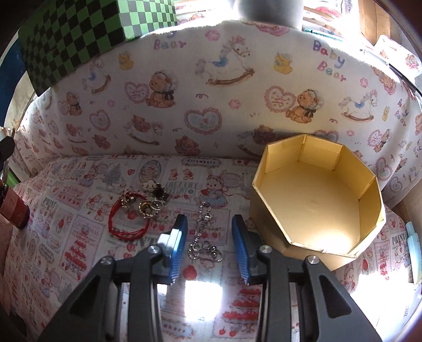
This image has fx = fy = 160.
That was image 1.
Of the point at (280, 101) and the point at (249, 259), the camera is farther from the point at (280, 101).
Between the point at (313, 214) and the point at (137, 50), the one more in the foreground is the point at (137, 50).
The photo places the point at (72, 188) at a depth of 16.7 cm.
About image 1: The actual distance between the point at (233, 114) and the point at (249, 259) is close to 11.8 cm.
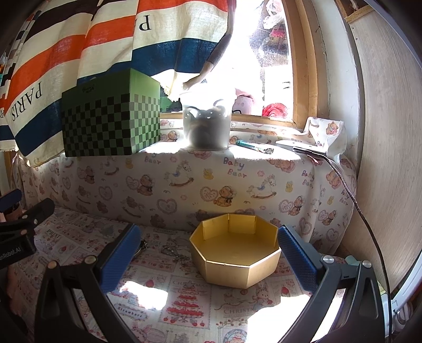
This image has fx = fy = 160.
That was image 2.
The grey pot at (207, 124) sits 23.2 cm from the camera.
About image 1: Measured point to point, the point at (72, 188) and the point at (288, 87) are 28.2 cm apart.
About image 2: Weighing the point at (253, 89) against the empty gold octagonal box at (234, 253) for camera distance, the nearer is the empty gold octagonal box at (234, 253).
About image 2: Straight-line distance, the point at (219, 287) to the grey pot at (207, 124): 22.4 cm.
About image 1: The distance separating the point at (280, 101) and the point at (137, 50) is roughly 13.0 cm.
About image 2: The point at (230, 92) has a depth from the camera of 22.5 cm.
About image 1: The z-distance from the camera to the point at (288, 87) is 10.7 cm.
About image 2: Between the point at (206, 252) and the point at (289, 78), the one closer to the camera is the point at (206, 252).
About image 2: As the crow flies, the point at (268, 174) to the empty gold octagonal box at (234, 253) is 12.7 cm.
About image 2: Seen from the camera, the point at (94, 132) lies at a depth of 20.3 cm.
